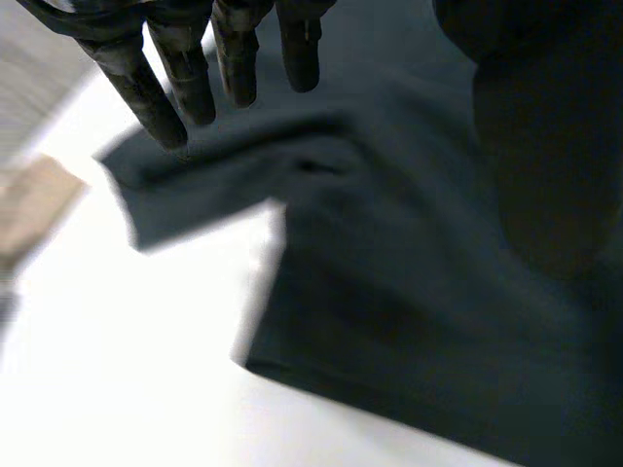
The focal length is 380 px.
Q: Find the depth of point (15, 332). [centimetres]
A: 34.8 cm.
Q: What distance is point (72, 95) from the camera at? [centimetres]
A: 66.2 cm.
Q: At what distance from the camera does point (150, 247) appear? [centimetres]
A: 33.3 cm.
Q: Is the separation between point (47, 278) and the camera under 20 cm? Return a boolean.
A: False
